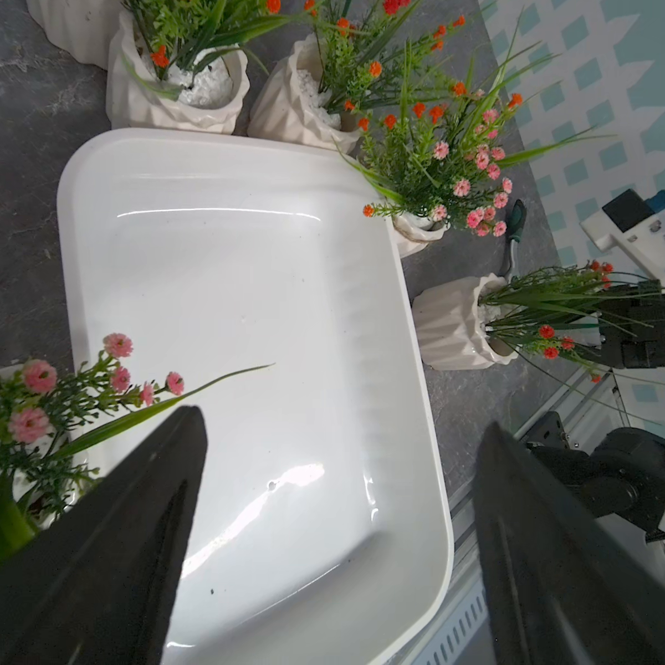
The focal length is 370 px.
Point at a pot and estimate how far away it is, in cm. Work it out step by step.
Pixel: (456, 344)
Opposite edges: (456, 280), (470, 368)
Size in pixels = √((470 − 456)² + (368 − 280)²) = 89 px
Physical size ≈ 8.7 cm
Depth = focal length × physical size / size in pixels = 370 × 8.7 / 89 = 36.2 cm
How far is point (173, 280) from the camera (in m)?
0.284
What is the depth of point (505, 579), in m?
0.078
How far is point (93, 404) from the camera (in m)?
0.163
